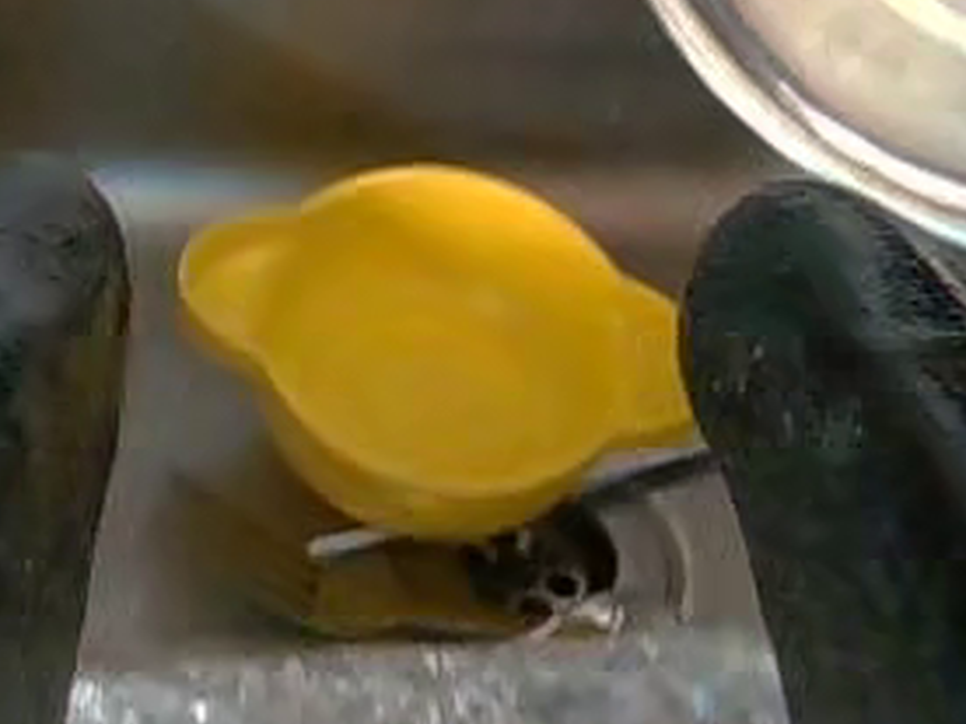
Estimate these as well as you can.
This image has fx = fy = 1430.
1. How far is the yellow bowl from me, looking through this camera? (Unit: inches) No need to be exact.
16
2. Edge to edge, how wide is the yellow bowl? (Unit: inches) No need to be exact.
4
